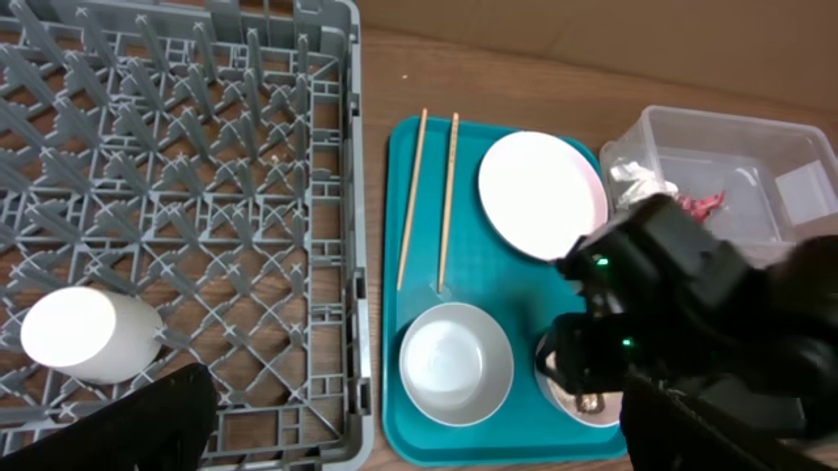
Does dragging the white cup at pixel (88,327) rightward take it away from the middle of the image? No
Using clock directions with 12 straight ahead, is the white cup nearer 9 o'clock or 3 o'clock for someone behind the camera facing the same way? 9 o'clock
